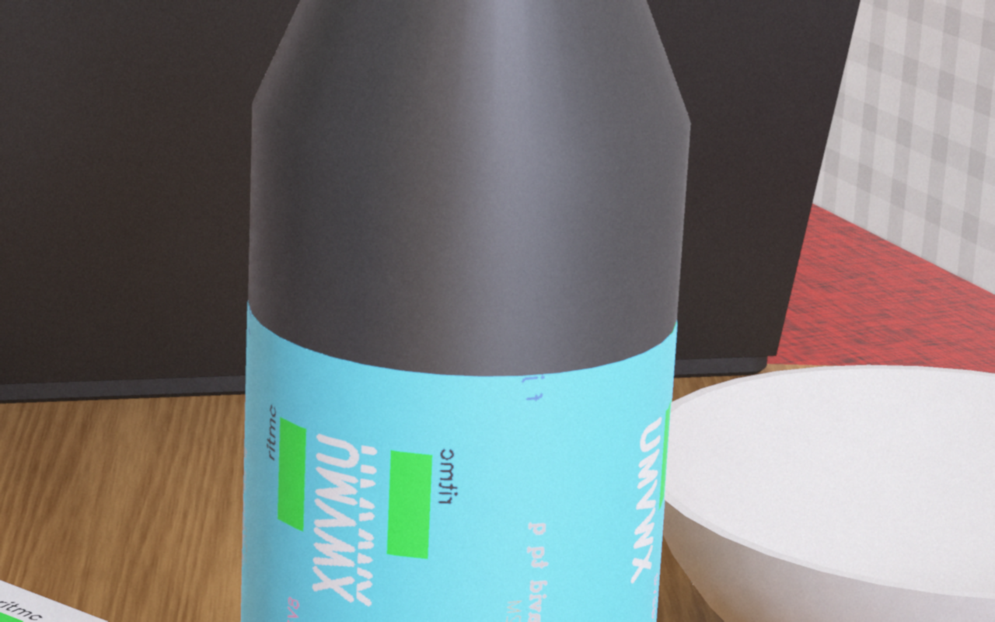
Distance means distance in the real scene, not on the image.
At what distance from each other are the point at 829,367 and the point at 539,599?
316 millimetres

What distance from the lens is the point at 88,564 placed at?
75.8cm

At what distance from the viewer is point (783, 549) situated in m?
0.755

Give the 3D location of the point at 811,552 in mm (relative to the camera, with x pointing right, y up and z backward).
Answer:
(85, -65, -759)

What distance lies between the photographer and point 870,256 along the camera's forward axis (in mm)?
1083

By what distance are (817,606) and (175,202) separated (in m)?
0.277

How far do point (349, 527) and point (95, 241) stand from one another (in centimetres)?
38.6

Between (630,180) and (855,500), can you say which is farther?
(855,500)

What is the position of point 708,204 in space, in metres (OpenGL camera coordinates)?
(0.067, 0.034, -0.886)

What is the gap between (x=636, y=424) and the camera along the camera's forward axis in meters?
0.481

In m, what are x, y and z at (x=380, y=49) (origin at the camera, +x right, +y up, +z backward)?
(-0.019, 0.043, -0.456)

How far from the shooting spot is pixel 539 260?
45.8 cm

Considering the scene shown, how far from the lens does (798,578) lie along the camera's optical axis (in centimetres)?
64.6

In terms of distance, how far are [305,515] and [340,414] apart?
2.1 centimetres

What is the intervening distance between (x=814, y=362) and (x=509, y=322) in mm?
509

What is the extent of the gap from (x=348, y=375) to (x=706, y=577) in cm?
22.8

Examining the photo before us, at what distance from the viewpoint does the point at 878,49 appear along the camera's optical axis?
132.2cm

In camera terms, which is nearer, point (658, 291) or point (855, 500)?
point (658, 291)

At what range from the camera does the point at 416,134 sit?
1.483ft

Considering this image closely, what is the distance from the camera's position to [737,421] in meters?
0.761
